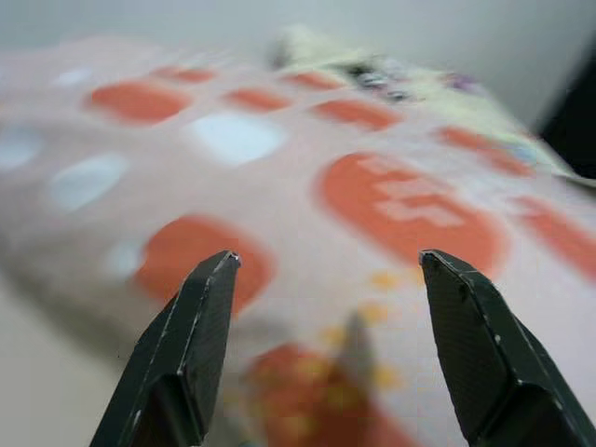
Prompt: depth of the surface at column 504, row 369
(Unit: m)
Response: Approximately 0.068 meters.

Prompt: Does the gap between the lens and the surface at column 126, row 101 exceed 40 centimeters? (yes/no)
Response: No

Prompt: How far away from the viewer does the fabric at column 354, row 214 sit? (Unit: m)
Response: Somewhere near 0.182 meters.

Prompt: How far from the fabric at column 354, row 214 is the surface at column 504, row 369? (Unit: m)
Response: Just about 0.119 meters.

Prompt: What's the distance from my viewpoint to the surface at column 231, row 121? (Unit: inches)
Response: I'd say 10.3 inches.

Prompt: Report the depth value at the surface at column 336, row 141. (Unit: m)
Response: Around 0.254 meters.

